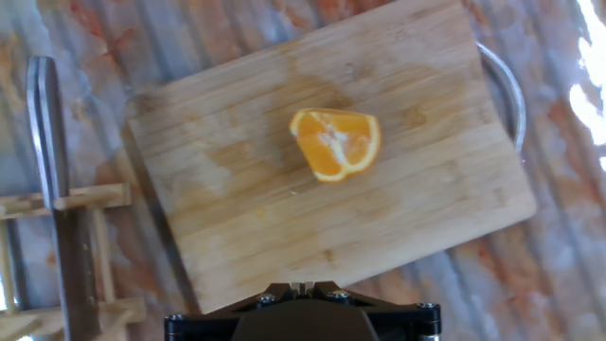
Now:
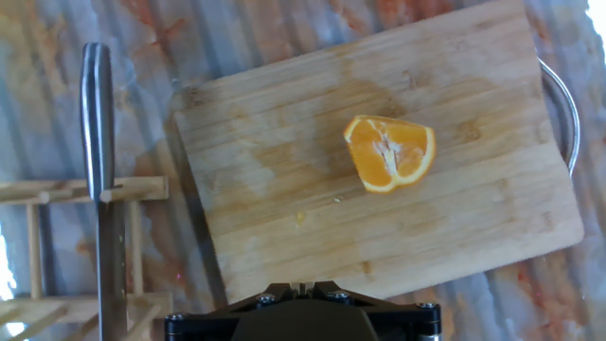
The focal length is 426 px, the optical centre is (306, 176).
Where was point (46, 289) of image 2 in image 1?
[20, 303]
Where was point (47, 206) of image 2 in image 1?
[14, 221]
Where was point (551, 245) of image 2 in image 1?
[504, 220]
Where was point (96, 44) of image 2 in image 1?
[39, 58]
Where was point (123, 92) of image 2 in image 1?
[79, 104]
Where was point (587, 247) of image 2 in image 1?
[543, 220]
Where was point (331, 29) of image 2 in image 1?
[276, 28]
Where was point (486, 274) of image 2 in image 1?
[447, 252]
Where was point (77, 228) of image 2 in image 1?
[45, 241]
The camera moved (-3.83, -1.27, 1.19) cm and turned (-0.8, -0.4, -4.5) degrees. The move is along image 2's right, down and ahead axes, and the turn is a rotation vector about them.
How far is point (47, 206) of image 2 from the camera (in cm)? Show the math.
Same point in image 1: (14, 221)
Lens distortion: small
Without the rotation = (14, 221) rotated by (0.8, 0.4, 4.5) degrees = (16, 192)
Disparity in x = 16 - 47 = -31 px
Pixels from centre = 16 - 306 = -290 px
Depth = (focal length * move right - pixels from centre * move ahead) / disparity = (426 * (-3.83) - (-290) * 1.19) / (-31) = (-1631.58 - (-345.1)) / (-31) = -1286.48 / (-31) = 41.5 cm
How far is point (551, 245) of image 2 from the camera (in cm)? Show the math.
Same point in image 1: (504, 220)
Lens distortion: small
Without the rotation = (504, 220) rotated by (0.8, 0.4, 4.5) degrees = (503, 230)
Disparity in x = 503 - 551 = -48 px
Pixels from centre = 503 - 306 = 197 px
Depth = (focal length * move right - pixels from centre * move ahead) / disparity = (426 * (-3.83) - 197 * 1.19) / (-48) = (-1631.58 - 234.43) / (-48) = -1866.01 / (-48) = 38.9 cm
